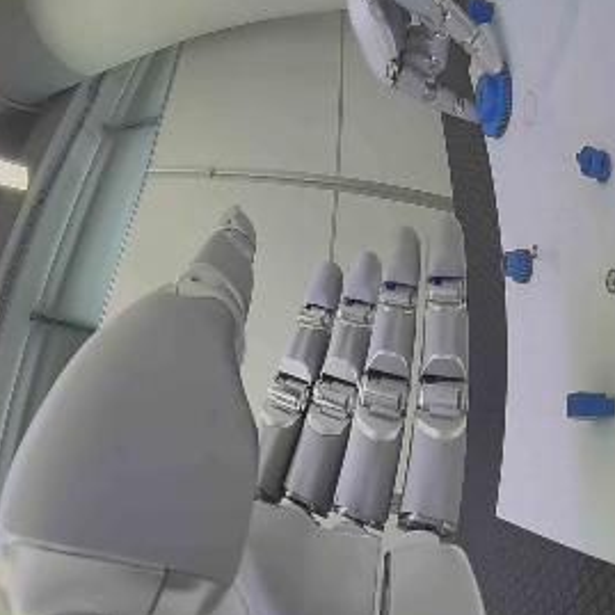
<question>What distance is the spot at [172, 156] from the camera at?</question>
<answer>approx. 1.27 meters</answer>
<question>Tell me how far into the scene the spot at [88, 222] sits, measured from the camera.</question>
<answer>approx. 1.68 meters</answer>
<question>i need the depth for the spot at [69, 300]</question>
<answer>approx. 1.57 meters</answer>
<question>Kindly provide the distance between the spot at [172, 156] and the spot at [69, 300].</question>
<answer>approx. 1.08 meters</answer>
